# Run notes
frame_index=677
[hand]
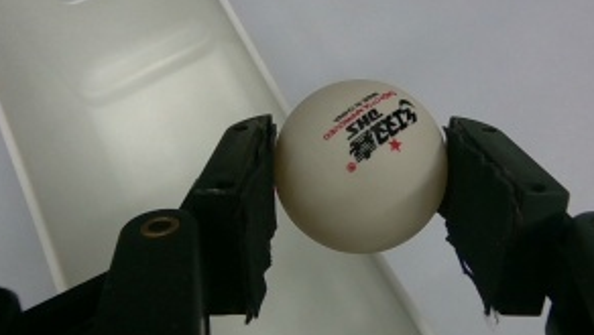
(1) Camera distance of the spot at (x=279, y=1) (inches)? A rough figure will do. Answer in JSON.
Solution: {"answer_in": 11}
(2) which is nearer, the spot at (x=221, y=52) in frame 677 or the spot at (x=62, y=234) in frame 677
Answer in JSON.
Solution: {"answer": "spot at (x=62, y=234) in frame 677"}
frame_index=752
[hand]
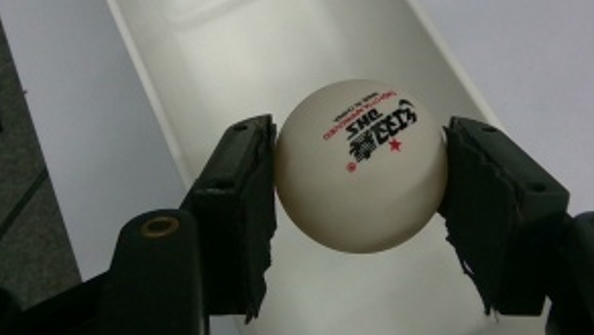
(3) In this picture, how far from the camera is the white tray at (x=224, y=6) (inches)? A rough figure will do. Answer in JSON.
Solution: {"answer_in": 10}
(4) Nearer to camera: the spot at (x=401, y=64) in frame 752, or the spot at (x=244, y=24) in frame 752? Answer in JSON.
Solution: {"answer": "spot at (x=401, y=64) in frame 752"}
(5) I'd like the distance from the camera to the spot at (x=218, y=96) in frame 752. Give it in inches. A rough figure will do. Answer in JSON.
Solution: {"answer_in": 10}
